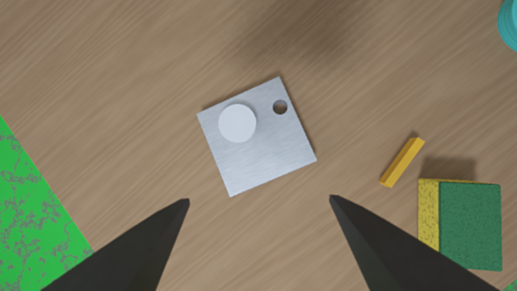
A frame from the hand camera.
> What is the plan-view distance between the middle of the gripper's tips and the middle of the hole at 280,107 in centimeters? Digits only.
8.3
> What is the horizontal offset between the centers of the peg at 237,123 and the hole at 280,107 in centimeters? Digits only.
5.5
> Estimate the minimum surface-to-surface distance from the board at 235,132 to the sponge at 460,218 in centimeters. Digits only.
12.5
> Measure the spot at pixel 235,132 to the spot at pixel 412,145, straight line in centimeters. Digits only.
20.7
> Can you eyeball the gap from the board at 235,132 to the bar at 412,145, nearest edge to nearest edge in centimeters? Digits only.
8.1
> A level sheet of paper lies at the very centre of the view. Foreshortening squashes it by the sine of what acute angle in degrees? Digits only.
84
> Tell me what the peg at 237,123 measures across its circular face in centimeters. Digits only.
4.6
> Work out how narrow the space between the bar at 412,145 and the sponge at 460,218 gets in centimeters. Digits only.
2.6
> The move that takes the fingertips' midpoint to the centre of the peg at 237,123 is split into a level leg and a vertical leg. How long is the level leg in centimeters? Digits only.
7.4
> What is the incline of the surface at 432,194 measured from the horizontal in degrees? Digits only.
89
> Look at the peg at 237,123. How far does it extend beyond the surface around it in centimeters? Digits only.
1.1
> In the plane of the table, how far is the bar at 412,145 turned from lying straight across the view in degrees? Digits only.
54
